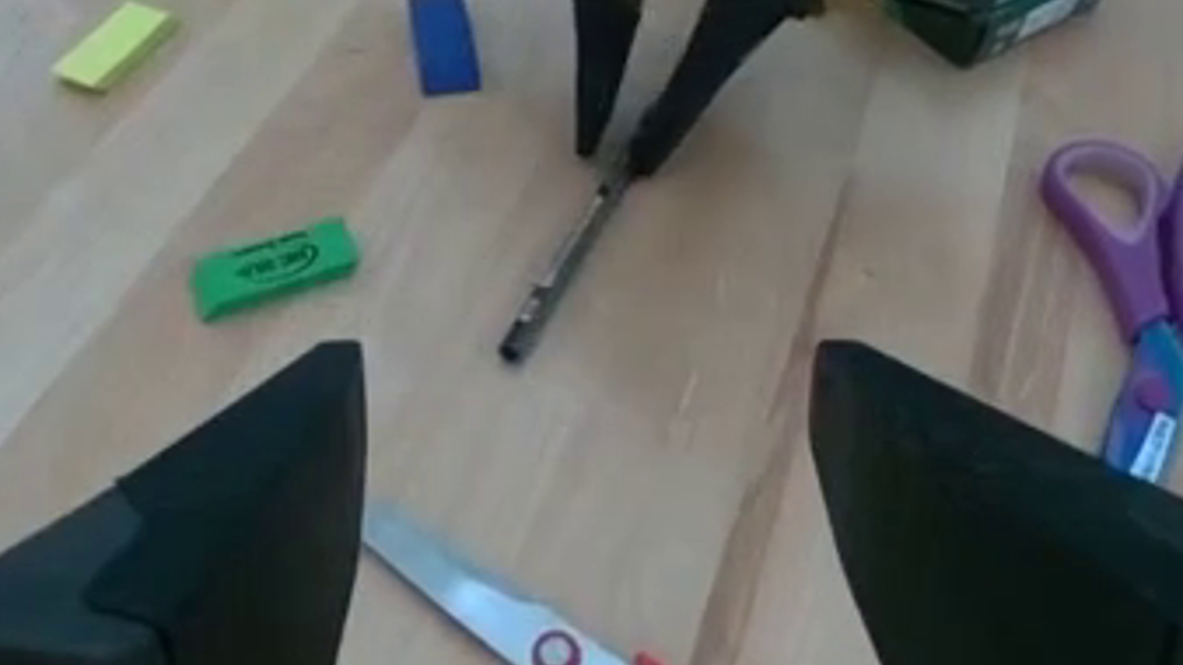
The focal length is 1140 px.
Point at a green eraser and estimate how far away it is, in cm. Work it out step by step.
Position in the image: (246, 274)
Edges: (194, 292), (351, 241)
Apparent span = √((351 − 194)² + (292 − 241)²) = 165 px
Actual span ≈ 4.8 cm
Distance from the camera = focal length × actual span ÷ apparent span = 1140 × 4.8 ÷ 165 = 33.2 cm
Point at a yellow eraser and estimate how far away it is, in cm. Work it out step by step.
Position in the image: (106, 54)
Edges: (74, 83), (155, 11)
Apparent span = √((155 − 74)² + (83 − 11)²) = 108 px
Actual span ≈ 4.1 cm
Distance from the camera = focal length × actual span ÷ apparent span = 1140 × 4.1 ÷ 108 = 43.3 cm
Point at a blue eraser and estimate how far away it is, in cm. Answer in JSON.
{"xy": [432, 8], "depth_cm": 41.8}
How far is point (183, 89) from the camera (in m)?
0.400
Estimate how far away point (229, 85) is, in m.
0.401
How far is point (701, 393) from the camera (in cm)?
31.1
